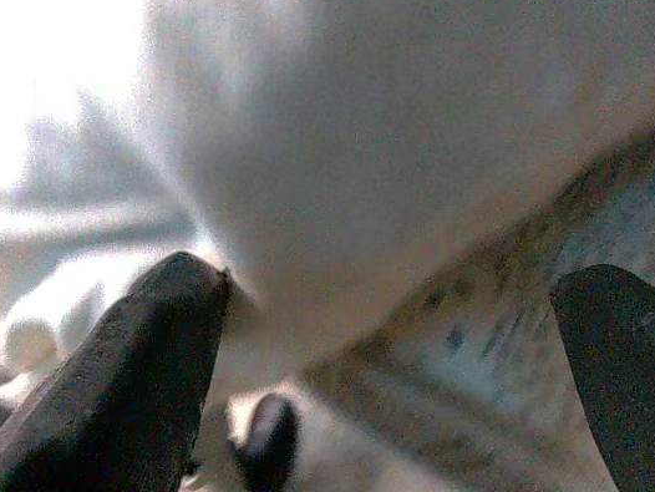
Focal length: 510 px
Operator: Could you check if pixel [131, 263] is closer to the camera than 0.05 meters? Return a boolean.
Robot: false
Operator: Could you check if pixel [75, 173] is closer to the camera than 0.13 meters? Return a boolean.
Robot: true
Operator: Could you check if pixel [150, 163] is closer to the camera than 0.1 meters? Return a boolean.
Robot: true
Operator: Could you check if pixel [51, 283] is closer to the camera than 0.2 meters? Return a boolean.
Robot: true
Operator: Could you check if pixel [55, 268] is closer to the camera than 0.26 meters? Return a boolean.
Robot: true
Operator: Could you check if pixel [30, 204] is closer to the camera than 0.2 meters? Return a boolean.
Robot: true
